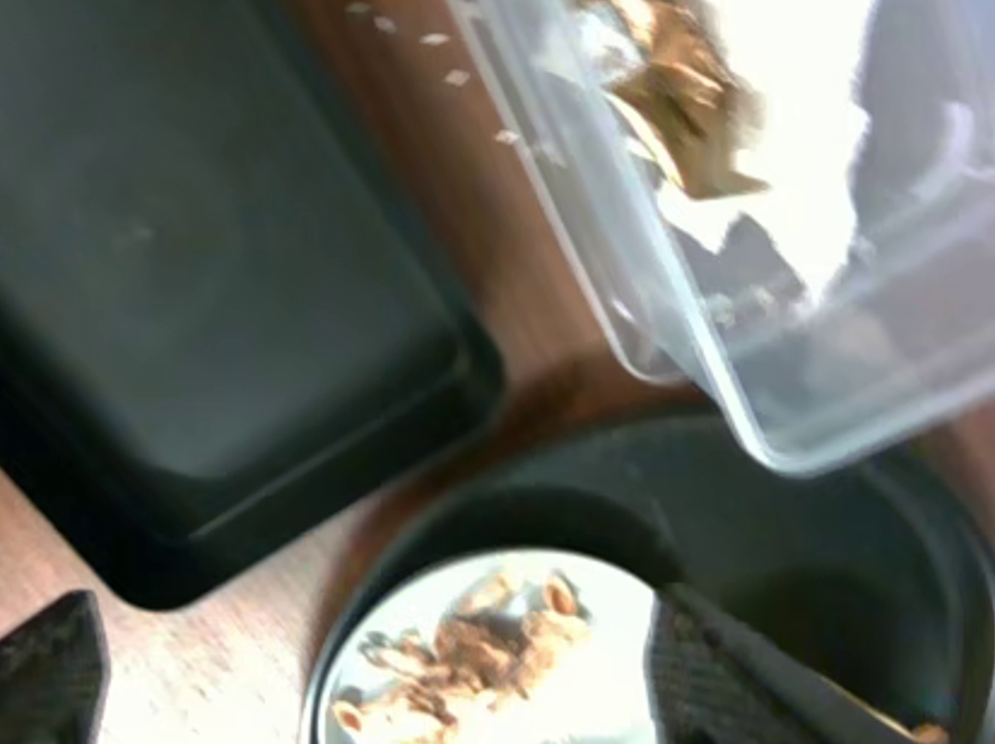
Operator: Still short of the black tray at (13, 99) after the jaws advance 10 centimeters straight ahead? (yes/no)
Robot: Yes.
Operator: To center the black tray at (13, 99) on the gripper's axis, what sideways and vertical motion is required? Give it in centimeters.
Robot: To line the gripper up with the black tray at (13, 99) in its own frame, it should move 14.1 centimeters to the left and 2.9 centimeters up.
